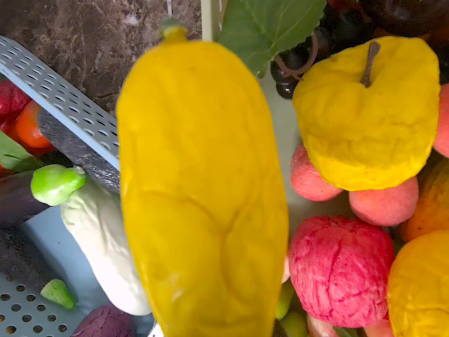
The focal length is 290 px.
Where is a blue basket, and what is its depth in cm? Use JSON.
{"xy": [10, 328], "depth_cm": 26.8}
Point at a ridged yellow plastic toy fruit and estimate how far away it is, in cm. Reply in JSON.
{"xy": [202, 182], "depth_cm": 6.0}
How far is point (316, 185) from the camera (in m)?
0.19
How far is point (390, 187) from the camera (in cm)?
15.1
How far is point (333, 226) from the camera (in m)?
0.19
